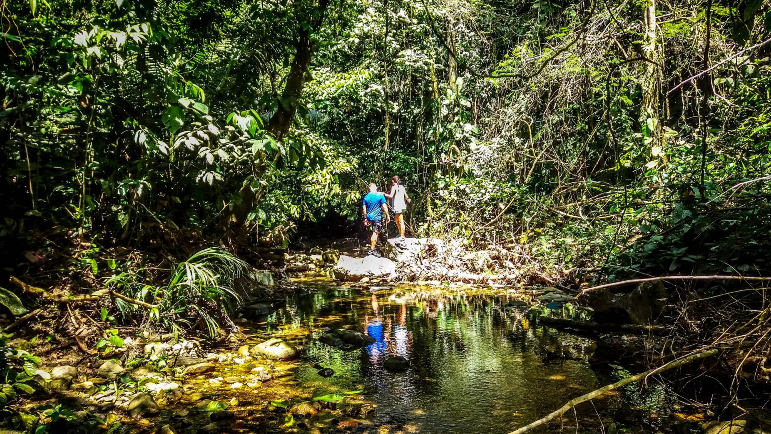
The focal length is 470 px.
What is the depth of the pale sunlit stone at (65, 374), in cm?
304.5
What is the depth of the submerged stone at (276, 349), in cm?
380.1
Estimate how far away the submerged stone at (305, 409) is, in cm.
271.7
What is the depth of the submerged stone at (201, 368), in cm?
343.0
